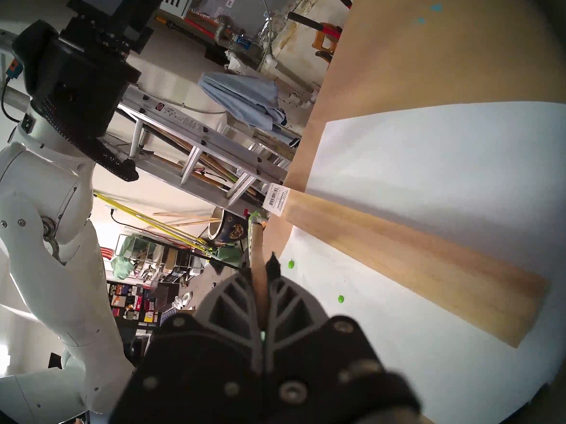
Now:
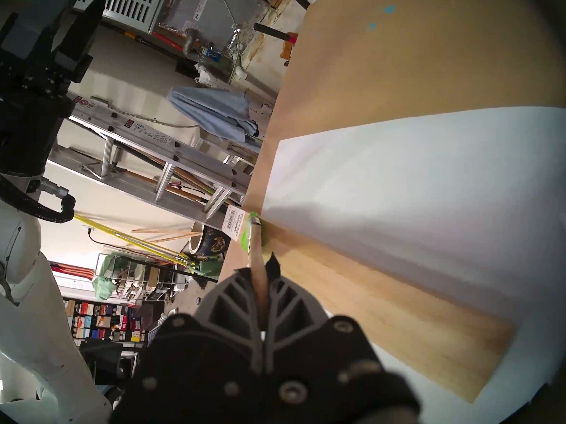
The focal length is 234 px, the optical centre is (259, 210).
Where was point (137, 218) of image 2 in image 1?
[158, 201]
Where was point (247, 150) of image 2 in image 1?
[273, 139]
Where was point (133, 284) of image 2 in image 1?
[150, 265]
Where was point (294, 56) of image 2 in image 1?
[339, 44]
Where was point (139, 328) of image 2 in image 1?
[153, 309]
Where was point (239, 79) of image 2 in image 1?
[269, 67]
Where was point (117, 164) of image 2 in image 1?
[144, 147]
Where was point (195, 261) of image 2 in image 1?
[213, 247]
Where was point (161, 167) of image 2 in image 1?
[186, 152]
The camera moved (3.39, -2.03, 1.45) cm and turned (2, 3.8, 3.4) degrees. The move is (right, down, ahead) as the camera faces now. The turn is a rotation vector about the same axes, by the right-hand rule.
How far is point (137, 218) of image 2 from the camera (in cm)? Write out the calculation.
Match in image 1: (158, 201)
Lens distortion: small
Corrected for the turn = (158, 201) rotated by (-2, -3.8, -3.4) degrees = (139, 216)
Parallax in x = 139 - 137 = 2 px, too small to triangulate
Depth by eye: about 214.9 cm
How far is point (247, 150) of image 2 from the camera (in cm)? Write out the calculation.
Match in image 1: (273, 139)
Lens distortion: small
Corrected for the turn = (273, 139) rotated by (-2, -3.8, -3.4) degrees = (253, 148)
Parallax in x = 253 - 247 = 6 px, too small to triangulate
Depth by eye: about 141.6 cm
